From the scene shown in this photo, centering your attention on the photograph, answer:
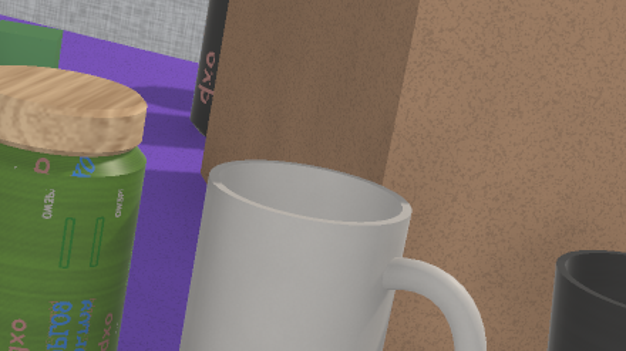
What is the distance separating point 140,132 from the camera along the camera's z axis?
1.462ft

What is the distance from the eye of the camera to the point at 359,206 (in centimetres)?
47.2

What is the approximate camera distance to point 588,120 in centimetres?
49.6

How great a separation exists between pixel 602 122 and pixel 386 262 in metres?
0.113

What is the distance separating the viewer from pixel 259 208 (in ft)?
1.372

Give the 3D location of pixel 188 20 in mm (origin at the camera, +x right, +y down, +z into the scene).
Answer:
(-103, -129, 1172)

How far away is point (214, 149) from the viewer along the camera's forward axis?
0.756 meters

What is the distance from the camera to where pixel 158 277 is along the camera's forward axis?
609mm

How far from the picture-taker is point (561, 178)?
0.500 meters

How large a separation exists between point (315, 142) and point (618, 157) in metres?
0.127

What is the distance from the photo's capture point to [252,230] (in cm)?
42.1

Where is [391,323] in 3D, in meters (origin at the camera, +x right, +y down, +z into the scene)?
(0.028, 0.053, 0.501)
